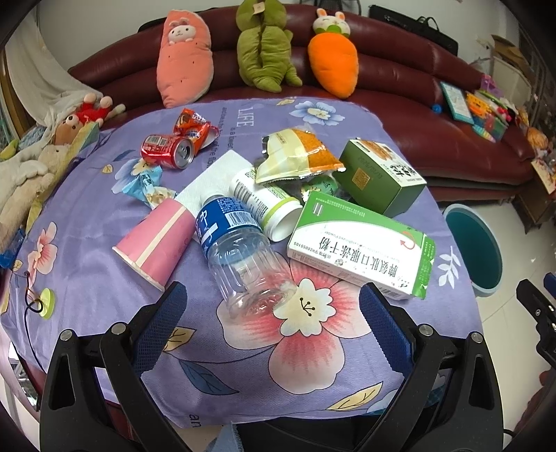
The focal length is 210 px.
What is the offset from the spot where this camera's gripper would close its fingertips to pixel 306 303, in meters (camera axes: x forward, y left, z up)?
(0.082, -0.036, -0.046)

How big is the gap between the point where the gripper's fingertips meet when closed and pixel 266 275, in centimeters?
5.1

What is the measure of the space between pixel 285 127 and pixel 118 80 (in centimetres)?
108.0

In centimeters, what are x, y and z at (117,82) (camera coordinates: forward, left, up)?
(72.6, 83.7, 77.5)

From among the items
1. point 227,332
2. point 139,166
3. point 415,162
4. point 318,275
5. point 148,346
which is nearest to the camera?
point 148,346

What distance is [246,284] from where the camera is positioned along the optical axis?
17.7 cm

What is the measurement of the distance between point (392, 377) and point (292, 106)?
0.579 m

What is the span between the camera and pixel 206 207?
0.216 meters

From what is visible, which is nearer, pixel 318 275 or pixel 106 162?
pixel 318 275

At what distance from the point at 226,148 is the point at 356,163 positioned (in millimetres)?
241

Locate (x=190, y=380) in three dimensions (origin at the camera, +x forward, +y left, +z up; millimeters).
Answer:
(158, 79, -152)

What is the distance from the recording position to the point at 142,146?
0.324 metres

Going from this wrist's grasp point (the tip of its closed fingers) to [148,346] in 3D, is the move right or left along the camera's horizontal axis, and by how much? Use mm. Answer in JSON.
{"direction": "left", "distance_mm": 49}

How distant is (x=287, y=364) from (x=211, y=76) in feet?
3.311

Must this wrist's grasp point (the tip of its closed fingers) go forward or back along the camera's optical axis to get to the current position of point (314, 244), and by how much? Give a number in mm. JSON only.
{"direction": "forward", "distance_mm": 77}

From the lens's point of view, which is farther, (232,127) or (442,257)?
(232,127)

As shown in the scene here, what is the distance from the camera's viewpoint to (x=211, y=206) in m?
0.214

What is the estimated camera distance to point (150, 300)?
0.207 metres

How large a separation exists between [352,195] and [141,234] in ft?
0.840

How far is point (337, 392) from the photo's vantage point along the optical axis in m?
0.152

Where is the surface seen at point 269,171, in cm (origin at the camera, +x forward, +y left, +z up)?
(23.8, 0.3, 6.1)

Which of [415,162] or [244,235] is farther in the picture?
[415,162]

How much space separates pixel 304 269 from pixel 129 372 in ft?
0.682

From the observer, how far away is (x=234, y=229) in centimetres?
19.7

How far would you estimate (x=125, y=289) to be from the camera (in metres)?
0.212

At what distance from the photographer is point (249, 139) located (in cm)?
39.5

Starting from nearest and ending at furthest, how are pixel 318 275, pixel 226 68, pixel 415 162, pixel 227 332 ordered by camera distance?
pixel 227 332, pixel 318 275, pixel 415 162, pixel 226 68
